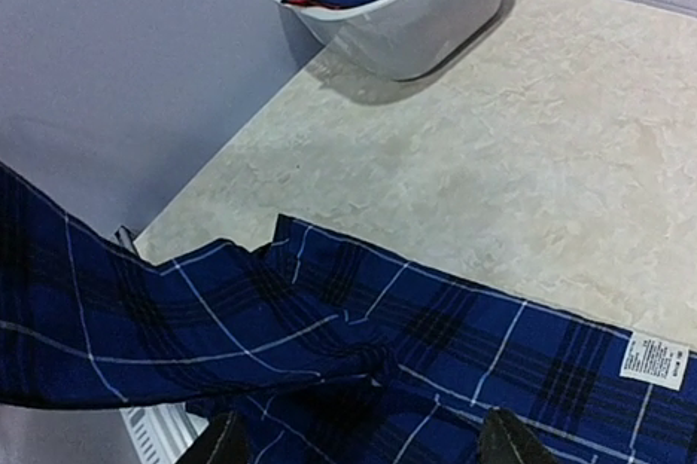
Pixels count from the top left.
Is the white label positioned to the left or right of the gripper in this frame? right
How far is it from the fingertips to the plaid shirt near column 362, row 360? (in centimetres) 33.3
what is distance of the white label to the camera
(in centimetres) 31.7
